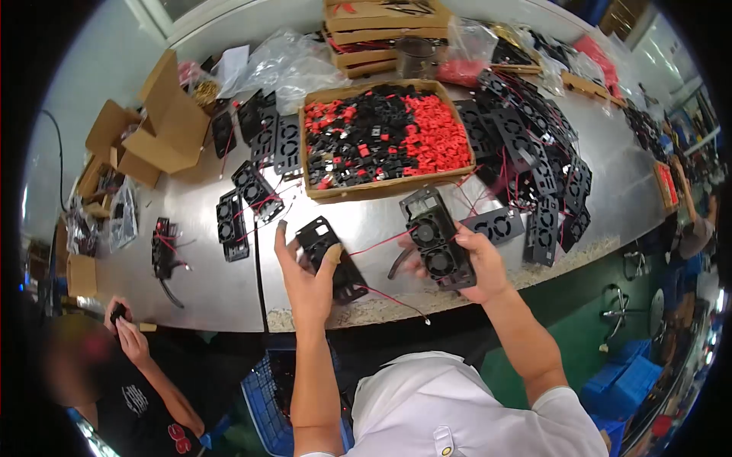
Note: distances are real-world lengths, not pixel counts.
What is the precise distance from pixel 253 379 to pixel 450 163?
1085 mm

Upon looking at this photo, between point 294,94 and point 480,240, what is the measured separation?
1.403 feet

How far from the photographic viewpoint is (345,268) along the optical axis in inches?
13.64

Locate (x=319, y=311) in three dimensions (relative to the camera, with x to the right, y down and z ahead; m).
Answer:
(-0.077, 0.105, 0.295)

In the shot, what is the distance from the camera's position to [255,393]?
0.740 m

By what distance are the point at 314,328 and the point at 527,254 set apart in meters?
0.402

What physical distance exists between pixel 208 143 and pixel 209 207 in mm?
180

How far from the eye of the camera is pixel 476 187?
40.8 centimetres

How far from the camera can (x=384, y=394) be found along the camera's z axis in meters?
0.363

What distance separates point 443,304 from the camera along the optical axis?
0.368m

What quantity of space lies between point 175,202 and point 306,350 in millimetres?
482

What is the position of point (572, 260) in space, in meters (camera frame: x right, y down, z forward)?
(0.425, 0.058, 0.377)

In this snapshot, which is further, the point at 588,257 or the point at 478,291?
the point at 588,257

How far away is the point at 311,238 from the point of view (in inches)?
13.67

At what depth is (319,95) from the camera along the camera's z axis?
436 mm

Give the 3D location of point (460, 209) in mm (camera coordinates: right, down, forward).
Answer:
(147, -42, 398)

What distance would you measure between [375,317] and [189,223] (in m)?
0.449

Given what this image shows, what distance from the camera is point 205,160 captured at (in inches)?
16.92

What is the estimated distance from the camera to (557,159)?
0.361 meters
